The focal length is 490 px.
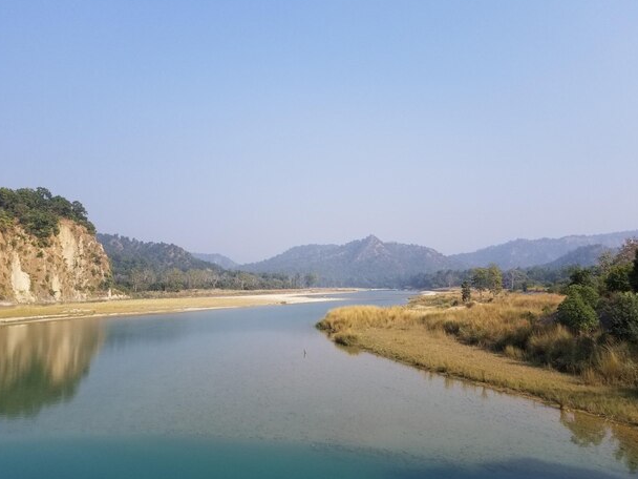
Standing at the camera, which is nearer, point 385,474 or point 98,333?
point 385,474

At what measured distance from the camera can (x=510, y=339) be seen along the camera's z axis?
23.7 meters

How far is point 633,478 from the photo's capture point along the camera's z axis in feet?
31.7

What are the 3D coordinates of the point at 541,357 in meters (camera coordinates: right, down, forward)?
(9.33, 4.94, 20.34)

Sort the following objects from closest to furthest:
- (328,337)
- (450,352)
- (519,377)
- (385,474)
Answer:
(385,474) < (519,377) < (450,352) < (328,337)

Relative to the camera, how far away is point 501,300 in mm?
39934

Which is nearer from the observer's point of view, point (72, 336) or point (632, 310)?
point (632, 310)

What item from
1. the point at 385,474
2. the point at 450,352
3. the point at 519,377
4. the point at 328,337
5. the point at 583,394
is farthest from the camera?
the point at 328,337

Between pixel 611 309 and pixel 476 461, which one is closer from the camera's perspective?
pixel 476 461

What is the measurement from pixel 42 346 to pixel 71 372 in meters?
10.2

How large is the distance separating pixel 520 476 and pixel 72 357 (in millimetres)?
24125

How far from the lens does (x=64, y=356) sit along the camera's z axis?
26.6m

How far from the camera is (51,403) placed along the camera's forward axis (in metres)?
16.2

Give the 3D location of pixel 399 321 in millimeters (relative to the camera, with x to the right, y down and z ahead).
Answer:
(6097, 6257, 36885)

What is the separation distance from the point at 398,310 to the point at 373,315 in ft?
9.24

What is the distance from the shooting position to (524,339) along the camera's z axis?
901 inches

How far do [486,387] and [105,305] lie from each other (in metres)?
64.1

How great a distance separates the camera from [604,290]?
25.6 metres

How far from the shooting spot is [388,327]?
35790mm

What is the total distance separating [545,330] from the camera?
21878 millimetres

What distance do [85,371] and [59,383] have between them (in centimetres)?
321

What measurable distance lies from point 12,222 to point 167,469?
8305cm

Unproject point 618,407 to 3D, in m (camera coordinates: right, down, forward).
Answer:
(8.31, 4.64, 13.49)
